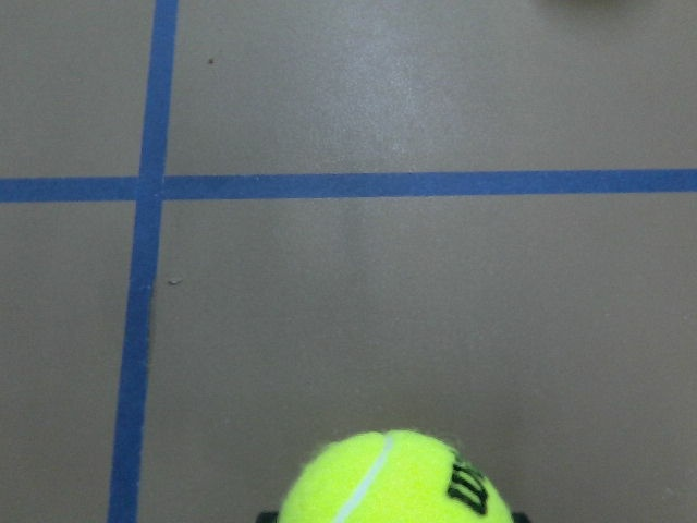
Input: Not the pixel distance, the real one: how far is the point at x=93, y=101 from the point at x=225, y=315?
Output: ~11.6 cm
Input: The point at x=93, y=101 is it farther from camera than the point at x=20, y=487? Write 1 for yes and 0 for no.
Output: 1
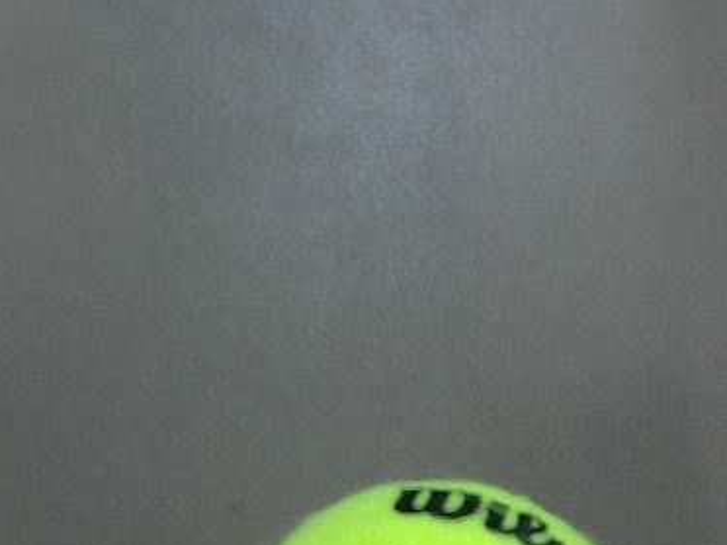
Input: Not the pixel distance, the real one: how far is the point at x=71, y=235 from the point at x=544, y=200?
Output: ~11.5 cm
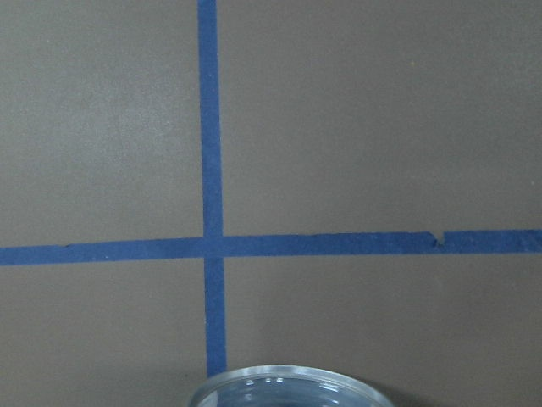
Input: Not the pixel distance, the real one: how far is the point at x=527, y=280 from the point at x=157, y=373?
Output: ~17.8 cm
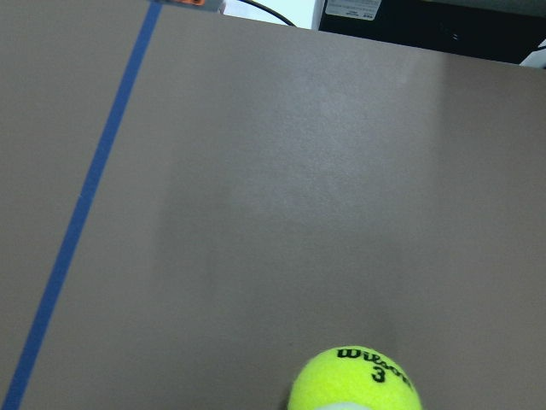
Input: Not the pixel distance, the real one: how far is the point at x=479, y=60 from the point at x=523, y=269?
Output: ~15.2 cm
